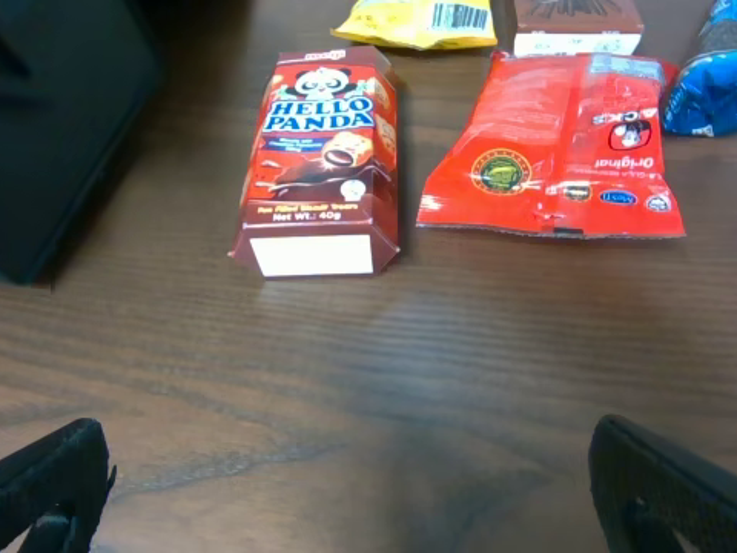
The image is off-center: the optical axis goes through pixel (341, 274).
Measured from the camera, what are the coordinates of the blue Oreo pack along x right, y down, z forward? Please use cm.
(20.1, -9.1, 26.2)
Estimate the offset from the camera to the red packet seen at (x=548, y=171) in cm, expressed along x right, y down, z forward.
(9.6, -4.8, 23.0)
